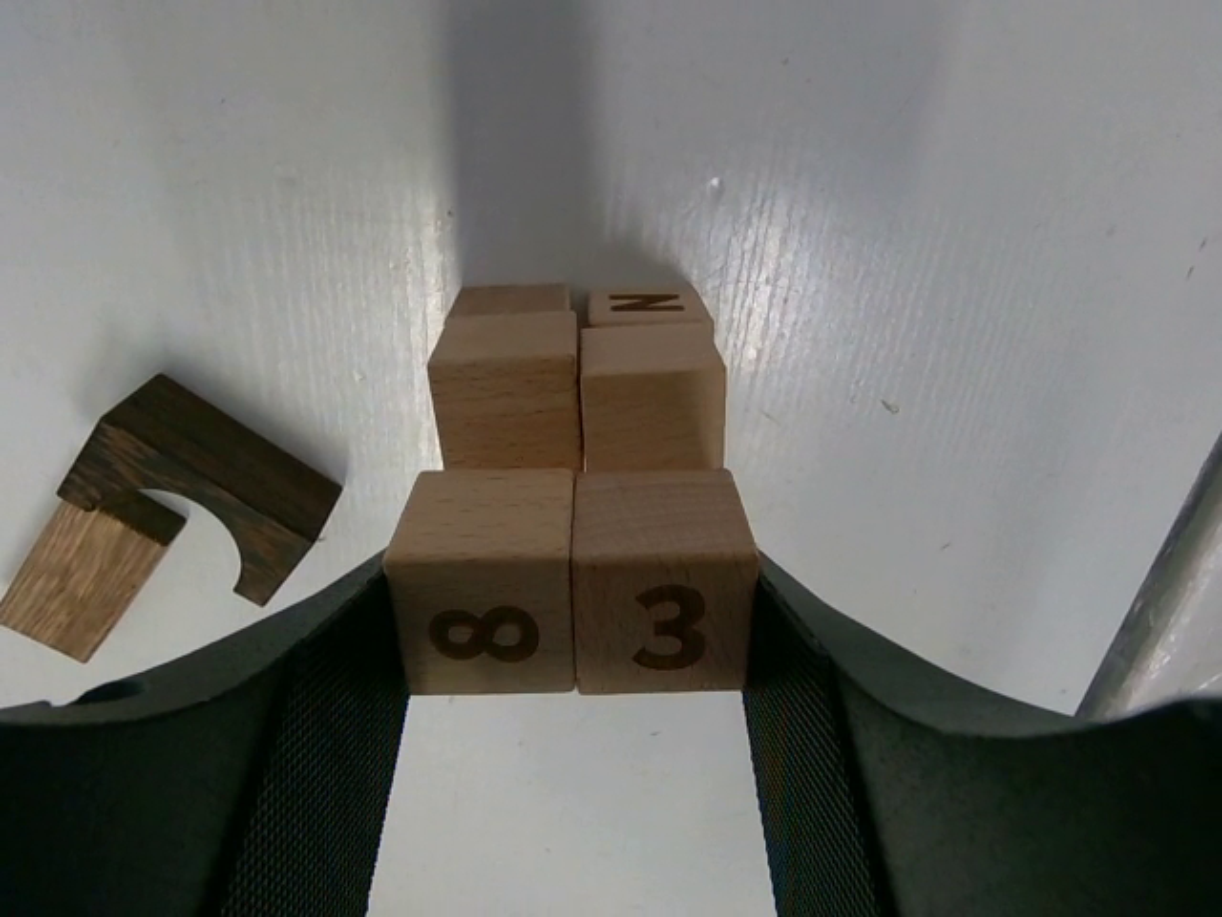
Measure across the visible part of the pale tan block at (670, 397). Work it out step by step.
Actual size ≈ 2.9 cm
Endpoints: (581, 399), (724, 396)
Size in pixels = √((724 − 581)² + (399 − 396)²) = 143 px
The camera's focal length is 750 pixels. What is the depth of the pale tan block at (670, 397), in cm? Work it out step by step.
Distance = focal length × actual size / size in pixels = 750 × 2.9 / 143 = 15.2 cm
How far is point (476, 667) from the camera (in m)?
0.127
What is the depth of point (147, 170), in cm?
18.2
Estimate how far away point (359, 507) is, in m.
0.230
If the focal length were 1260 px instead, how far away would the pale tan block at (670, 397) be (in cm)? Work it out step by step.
Distance = focal length × actual size / size in pixels = 1260 × 2.9 / 143 = 25.6 cm
